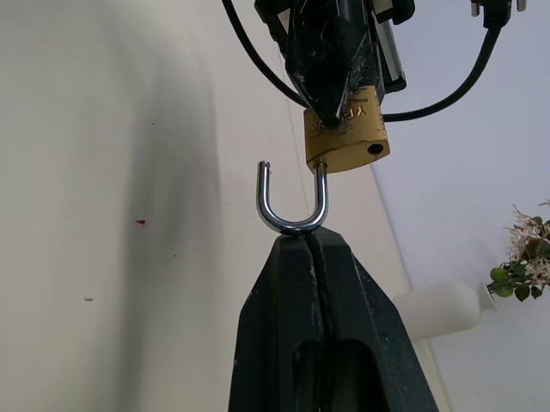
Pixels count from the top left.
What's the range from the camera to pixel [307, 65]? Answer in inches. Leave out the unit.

4.0

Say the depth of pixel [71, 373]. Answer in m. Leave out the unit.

0.142

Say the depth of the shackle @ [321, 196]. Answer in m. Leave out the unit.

0.097

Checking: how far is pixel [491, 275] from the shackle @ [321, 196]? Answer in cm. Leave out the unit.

60.9

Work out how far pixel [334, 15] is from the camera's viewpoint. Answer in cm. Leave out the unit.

10.4

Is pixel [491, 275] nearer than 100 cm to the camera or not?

Yep.

